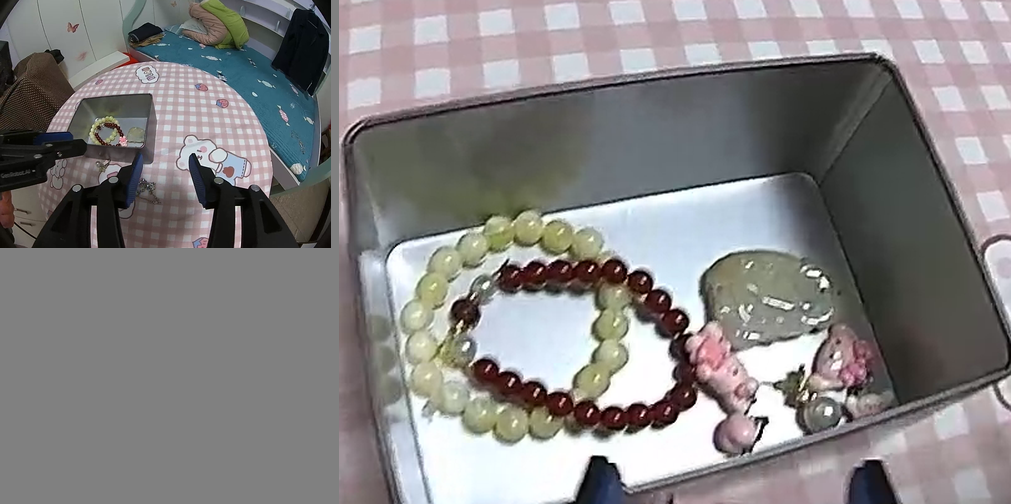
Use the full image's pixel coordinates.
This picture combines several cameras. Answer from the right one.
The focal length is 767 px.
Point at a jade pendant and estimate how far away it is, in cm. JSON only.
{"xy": [771, 294], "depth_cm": 23.0}
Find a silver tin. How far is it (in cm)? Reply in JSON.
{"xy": [610, 100], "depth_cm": 18.2}
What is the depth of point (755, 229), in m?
0.25
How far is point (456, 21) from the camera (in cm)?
25.0
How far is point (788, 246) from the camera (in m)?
0.25
